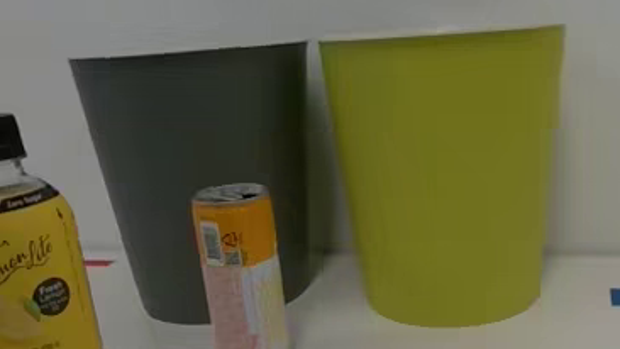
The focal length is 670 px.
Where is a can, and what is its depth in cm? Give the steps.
Position in the image: (244, 282)
Edge pixels: (206, 288), (281, 277)
Apparent span = √((281 - 206)² + (288 - 277)²) = 76 px
Actual span ≈ 5.1 cm
Distance from the camera = focal length × actual span / apparent span = 670 × 5.1 / 76 = 45.0 cm
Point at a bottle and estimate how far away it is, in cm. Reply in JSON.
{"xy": [44, 339], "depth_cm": 34.0}
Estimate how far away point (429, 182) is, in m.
0.502
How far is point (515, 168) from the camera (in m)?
0.510
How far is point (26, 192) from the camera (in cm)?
32.3
